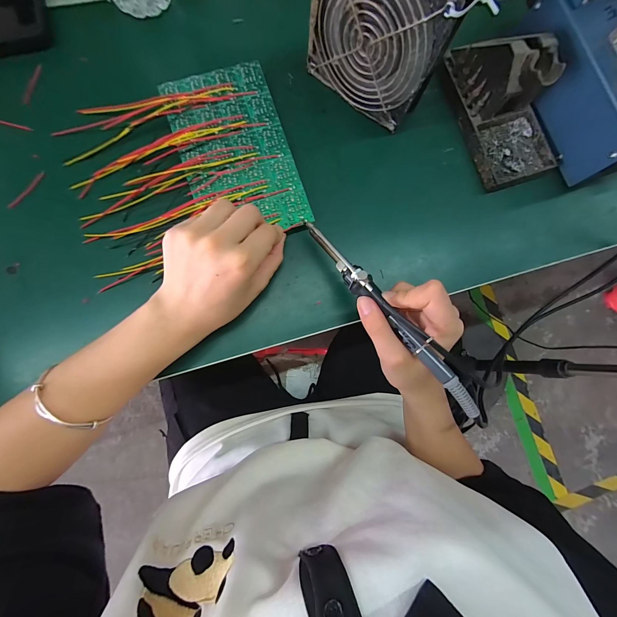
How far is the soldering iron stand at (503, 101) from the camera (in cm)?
28.8
